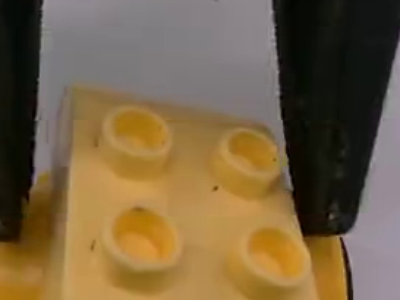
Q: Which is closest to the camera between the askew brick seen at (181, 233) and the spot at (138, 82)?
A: the askew brick seen at (181, 233)
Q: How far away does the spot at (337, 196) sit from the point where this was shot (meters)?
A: approx. 0.078 m
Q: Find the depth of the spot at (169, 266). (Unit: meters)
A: approx. 0.066 m
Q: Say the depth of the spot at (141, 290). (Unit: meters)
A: approx. 0.066 m
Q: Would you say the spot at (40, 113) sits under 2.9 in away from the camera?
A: no
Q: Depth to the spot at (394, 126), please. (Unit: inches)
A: approx. 6.3 in
